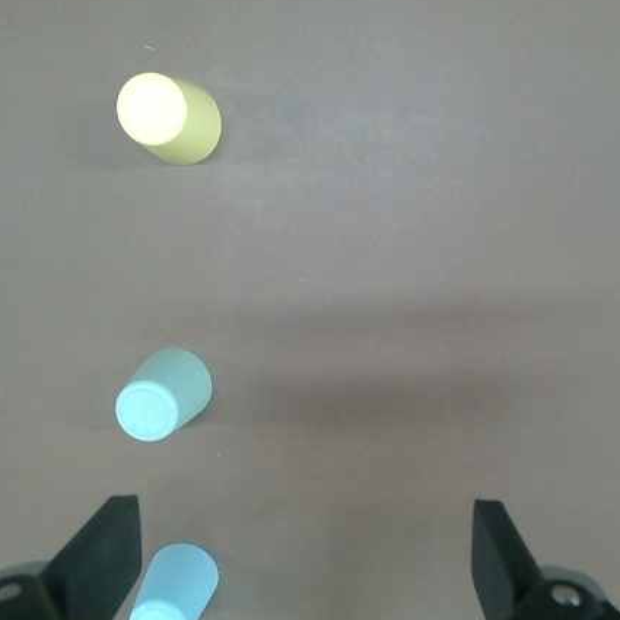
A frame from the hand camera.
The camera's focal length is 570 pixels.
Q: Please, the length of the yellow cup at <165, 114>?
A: 96mm
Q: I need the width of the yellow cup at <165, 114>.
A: 68mm
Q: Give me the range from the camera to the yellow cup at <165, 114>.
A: 450mm
